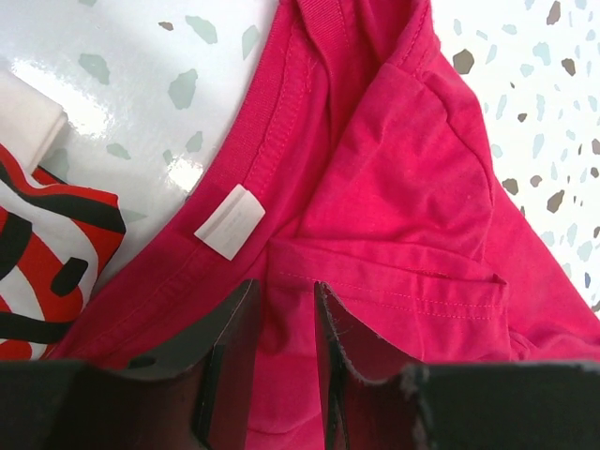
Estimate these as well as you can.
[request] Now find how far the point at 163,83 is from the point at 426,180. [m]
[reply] roughly 0.127 m
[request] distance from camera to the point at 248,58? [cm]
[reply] roughly 15.6 cm
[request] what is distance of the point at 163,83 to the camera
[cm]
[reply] roughly 14.1 cm
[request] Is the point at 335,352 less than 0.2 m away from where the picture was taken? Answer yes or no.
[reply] yes
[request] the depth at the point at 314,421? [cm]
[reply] roughly 17.7 cm
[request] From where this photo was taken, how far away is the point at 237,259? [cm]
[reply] roughly 15.6 cm
